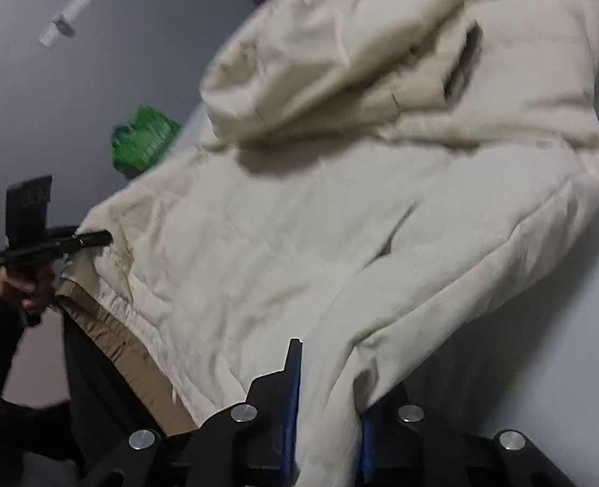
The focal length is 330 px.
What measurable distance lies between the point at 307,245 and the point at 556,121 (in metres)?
0.20

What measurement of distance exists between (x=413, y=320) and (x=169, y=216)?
0.40m

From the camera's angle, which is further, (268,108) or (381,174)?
(268,108)

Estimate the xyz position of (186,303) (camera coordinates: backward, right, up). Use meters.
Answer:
(-0.310, -0.111, -0.057)

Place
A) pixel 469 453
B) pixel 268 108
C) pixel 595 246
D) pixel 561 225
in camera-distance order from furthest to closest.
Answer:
pixel 268 108 > pixel 595 246 > pixel 561 225 > pixel 469 453

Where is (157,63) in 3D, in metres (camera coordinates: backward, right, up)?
(-1.476, -0.775, 0.969)

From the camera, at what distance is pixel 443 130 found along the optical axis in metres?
0.22

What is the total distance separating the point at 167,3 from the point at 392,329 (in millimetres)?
2049

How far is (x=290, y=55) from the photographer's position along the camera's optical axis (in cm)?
26.4

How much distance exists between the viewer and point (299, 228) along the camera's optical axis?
0.27 m

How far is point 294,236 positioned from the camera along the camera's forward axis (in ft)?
0.89

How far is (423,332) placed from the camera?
0.282 ft

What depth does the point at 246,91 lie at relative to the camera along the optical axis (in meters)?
0.30

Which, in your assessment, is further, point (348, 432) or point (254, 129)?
point (254, 129)

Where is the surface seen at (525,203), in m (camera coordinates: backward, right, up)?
(-0.106, 0.086, 0.017)

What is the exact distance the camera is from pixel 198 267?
0.32 m

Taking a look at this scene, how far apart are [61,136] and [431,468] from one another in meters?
1.77

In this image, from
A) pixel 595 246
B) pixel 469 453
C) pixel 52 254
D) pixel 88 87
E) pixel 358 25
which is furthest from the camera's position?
pixel 88 87

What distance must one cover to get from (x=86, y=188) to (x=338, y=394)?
5.630ft

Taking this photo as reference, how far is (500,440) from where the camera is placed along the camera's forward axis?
5.8 cm

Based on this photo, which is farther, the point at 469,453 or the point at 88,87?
the point at 88,87

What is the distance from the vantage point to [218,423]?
0.07 m

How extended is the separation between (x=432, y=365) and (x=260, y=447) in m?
0.15
